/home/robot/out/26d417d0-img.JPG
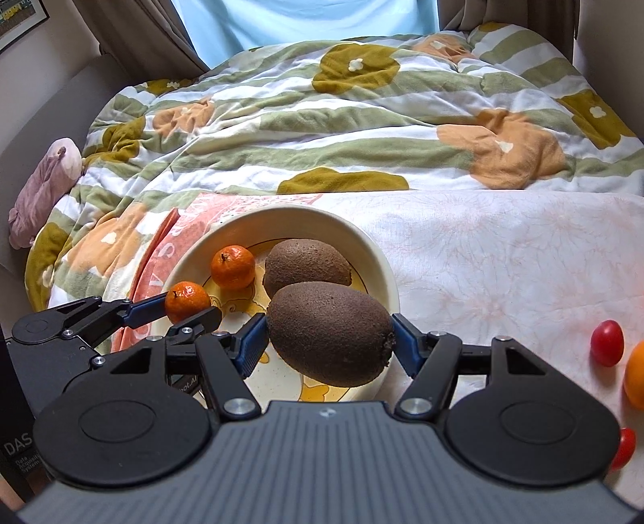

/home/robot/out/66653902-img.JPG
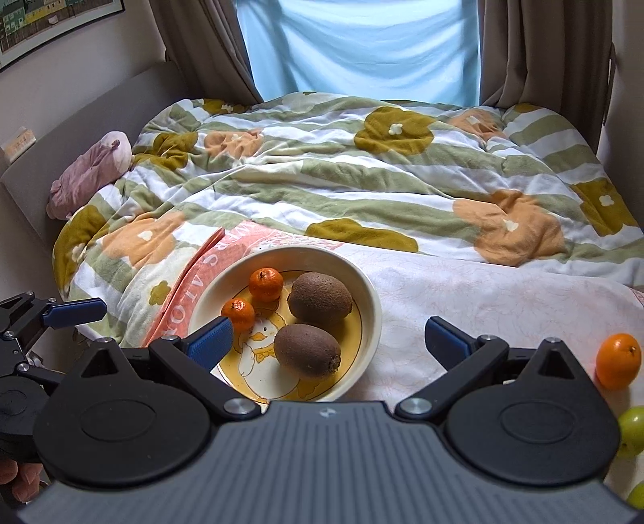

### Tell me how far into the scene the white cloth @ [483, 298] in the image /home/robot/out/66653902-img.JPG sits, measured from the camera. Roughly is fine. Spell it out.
Thirty centimetres.

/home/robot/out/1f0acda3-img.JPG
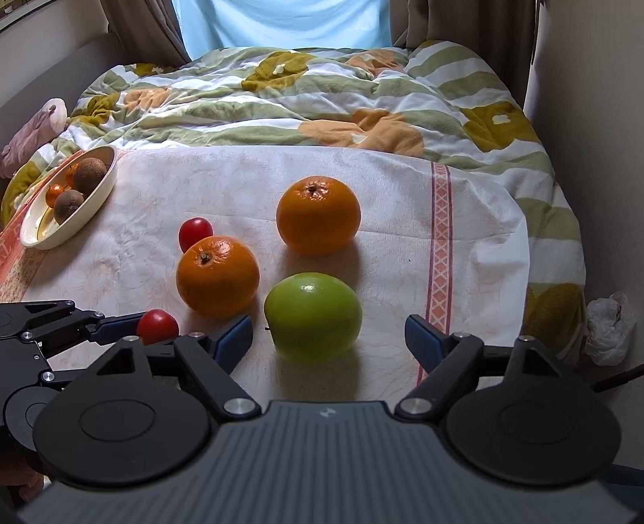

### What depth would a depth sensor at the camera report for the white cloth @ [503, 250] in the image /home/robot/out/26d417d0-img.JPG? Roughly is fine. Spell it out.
Twenty-two centimetres.

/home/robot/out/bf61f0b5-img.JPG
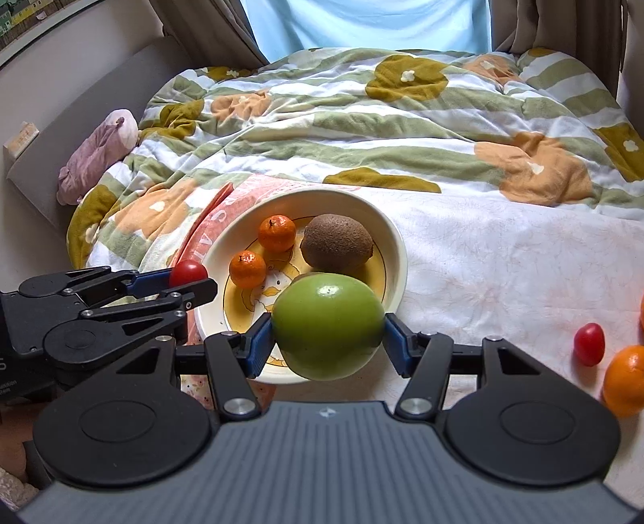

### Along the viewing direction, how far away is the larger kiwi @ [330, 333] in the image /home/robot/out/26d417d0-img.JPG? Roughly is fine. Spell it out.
Eleven centimetres.

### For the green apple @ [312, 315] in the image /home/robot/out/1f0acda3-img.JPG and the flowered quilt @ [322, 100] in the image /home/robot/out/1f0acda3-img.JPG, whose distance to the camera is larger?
The flowered quilt.

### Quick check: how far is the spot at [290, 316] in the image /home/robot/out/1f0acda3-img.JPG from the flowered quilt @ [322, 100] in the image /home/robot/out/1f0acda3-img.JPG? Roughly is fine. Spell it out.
Seventy centimetres.

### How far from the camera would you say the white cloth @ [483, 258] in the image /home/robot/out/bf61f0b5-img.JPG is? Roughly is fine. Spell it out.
Twenty-five centimetres.

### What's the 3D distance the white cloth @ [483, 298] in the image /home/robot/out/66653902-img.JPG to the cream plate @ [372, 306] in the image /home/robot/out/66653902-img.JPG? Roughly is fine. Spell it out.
Thirteen centimetres.

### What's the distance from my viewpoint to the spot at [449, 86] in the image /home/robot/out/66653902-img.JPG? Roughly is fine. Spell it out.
One hundred nineteen centimetres.

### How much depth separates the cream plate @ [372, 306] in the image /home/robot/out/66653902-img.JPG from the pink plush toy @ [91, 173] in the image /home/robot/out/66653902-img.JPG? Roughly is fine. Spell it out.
Fifty-one centimetres.

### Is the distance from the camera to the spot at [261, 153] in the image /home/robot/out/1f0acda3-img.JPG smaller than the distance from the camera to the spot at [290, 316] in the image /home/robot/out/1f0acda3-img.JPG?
No.

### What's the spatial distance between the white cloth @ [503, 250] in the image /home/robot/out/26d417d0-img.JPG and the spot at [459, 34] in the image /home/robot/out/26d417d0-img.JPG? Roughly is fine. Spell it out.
One hundred six centimetres.

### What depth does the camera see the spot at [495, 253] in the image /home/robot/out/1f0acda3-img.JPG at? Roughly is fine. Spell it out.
Nineteen centimetres.

